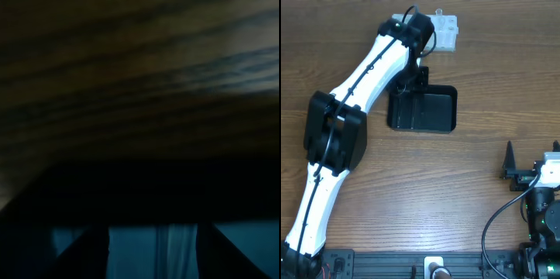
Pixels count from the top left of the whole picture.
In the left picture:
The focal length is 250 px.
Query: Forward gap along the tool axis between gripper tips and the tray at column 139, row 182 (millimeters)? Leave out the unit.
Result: 7
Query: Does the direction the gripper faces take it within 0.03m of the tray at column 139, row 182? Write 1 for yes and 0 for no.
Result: 1
